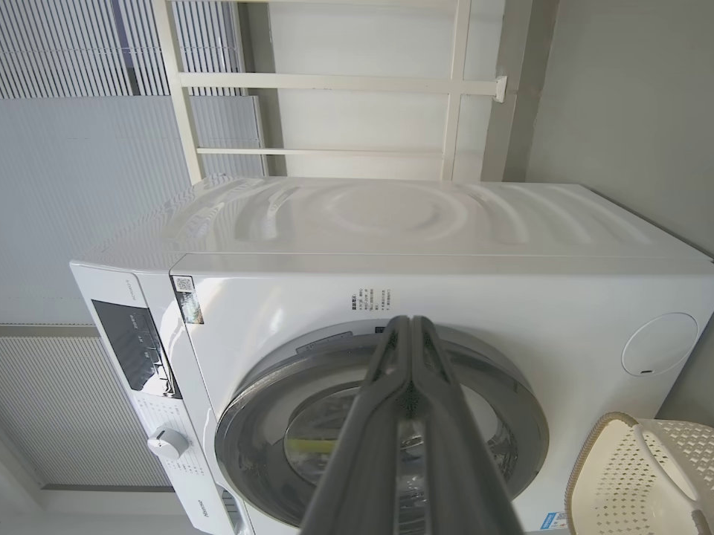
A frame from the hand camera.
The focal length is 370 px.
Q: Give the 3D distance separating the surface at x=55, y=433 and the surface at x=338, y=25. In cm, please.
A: 226.8 centimeters
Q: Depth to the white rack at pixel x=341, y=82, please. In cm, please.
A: 101.6 centimeters
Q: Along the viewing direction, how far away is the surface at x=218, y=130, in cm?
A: 117.0 centimeters
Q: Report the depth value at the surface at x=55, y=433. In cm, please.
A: 191.8 centimeters
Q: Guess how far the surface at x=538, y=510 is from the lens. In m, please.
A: 0.598 meters
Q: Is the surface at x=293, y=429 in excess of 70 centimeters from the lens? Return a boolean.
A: false
